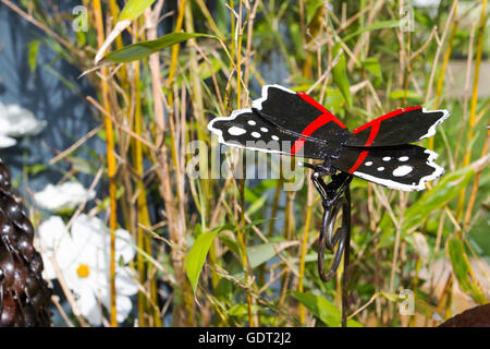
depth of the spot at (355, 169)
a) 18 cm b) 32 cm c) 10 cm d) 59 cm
d

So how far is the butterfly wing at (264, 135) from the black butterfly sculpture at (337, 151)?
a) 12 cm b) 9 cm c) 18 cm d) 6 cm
d

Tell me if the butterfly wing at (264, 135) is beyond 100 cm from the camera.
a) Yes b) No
b

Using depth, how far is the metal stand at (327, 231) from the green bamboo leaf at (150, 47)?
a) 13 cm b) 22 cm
b

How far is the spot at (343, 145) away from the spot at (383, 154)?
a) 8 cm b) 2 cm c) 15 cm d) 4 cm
d

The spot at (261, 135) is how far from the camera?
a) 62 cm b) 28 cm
a

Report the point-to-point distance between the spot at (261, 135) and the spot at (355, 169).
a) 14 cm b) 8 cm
b

